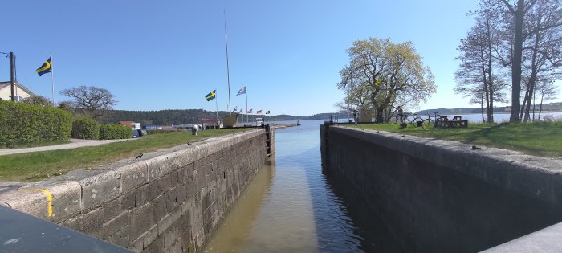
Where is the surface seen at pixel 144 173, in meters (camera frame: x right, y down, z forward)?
(-2.02, 0.69, 5.58)

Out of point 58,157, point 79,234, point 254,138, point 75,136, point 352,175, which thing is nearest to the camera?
point 79,234

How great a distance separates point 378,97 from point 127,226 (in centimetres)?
4101

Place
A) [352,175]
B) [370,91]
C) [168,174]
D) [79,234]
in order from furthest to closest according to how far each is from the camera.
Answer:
[370,91]
[352,175]
[168,174]
[79,234]

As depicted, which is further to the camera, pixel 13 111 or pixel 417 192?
pixel 13 111

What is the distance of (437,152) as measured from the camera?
5.82 metres

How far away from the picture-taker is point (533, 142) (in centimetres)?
661

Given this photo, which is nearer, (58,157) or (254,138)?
(58,157)

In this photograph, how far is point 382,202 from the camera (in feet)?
33.2

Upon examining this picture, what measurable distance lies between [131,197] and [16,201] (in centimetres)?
202

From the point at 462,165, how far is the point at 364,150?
8.39 meters

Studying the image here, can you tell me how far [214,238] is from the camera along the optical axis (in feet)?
30.4

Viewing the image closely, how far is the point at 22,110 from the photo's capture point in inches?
700

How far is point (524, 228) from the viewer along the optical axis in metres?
3.68

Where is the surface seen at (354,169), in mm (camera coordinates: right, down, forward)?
(3037, 1759, 15516)

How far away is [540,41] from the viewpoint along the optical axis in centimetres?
2516

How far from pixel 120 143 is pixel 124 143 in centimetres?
58

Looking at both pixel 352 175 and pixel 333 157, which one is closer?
pixel 352 175

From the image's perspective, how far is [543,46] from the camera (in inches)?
944

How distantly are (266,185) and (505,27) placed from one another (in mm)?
16785

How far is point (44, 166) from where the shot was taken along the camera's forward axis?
672cm

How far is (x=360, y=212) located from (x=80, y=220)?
910 cm

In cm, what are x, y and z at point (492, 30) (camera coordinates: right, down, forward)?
(1577, -718, 2797)
